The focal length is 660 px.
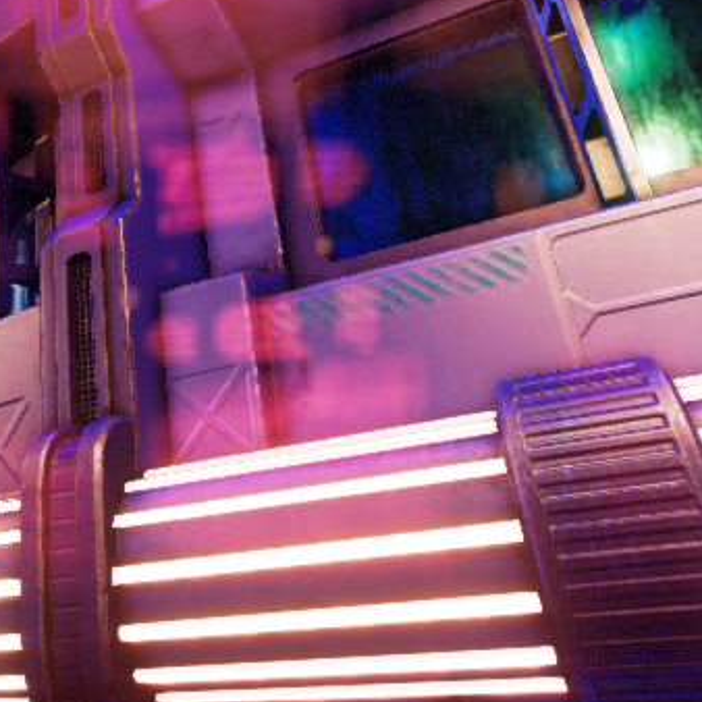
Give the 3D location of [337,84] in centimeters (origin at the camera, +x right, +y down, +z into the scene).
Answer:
(-8, -151, 362)

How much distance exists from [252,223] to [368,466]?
1686 mm

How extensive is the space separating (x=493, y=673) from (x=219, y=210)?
2.33m

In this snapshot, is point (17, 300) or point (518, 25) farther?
point (17, 300)

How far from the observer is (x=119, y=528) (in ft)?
7.01

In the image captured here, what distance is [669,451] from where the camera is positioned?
5.59 feet

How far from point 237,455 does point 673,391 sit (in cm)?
128

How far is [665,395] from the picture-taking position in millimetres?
1774

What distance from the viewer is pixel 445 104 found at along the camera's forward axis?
344cm

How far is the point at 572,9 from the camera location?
275 centimetres

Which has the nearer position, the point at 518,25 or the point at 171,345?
the point at 171,345

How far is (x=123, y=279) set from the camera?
246 centimetres

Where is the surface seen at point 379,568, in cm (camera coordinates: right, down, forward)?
(6, 57, 191)

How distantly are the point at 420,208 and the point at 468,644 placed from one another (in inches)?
82.4

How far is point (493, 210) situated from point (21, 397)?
2.30m

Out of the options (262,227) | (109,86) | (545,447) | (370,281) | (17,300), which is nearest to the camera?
(545,447)

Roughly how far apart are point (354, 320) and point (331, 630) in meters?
1.11

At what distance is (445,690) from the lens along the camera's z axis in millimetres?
1996

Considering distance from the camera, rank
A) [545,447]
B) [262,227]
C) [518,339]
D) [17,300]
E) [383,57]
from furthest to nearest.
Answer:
1. [17,300]
2. [383,57]
3. [262,227]
4. [518,339]
5. [545,447]

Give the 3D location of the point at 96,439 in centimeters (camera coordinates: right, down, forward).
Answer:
(-85, 29, 215)

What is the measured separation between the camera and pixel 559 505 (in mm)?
1734

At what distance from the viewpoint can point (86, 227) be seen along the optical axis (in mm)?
2532

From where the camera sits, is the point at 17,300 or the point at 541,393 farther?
the point at 17,300
